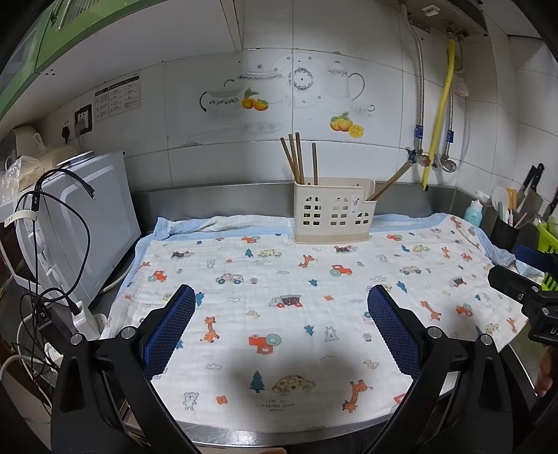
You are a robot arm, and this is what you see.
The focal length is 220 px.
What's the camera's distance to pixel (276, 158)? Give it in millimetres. 538
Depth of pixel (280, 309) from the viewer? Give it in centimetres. 32.8
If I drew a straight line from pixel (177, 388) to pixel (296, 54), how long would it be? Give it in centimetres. 69.2
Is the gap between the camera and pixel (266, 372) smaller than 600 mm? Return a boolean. true
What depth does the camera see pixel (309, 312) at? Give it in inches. 12.7
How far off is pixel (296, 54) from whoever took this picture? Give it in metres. 0.410
